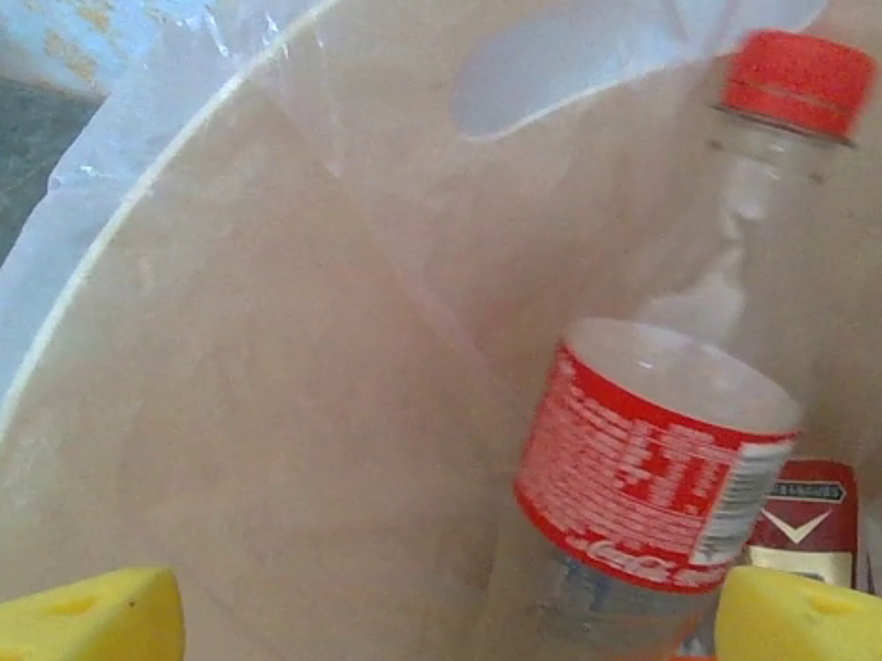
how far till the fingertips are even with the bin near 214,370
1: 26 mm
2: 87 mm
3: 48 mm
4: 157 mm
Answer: 3
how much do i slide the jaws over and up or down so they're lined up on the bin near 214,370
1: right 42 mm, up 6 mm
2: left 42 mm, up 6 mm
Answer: 2
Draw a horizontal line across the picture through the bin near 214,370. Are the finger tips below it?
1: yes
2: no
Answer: 1
